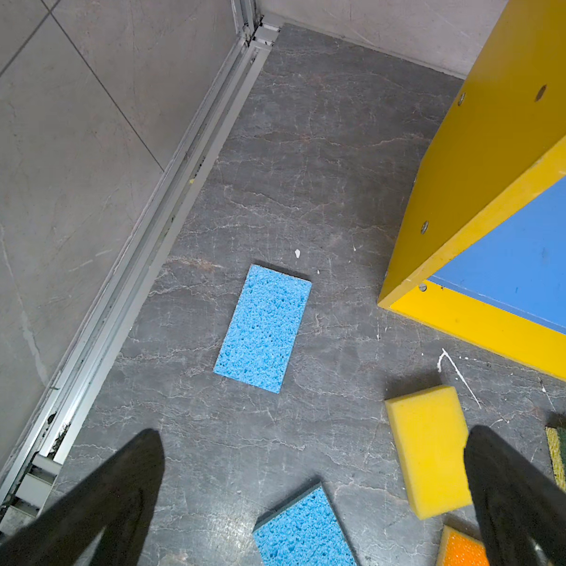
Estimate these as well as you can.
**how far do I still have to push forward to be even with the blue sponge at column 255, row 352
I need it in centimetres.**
around 21.2 centimetres

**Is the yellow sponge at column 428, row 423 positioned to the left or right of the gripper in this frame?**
right

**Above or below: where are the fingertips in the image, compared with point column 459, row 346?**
below

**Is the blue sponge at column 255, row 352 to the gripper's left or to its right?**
left

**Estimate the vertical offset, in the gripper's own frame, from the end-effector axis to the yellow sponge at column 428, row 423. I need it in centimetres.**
18.4 centimetres down

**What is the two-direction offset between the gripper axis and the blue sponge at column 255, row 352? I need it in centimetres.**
6.3 centimetres left, then 14.5 centimetres down

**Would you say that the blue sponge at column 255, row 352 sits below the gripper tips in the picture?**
no

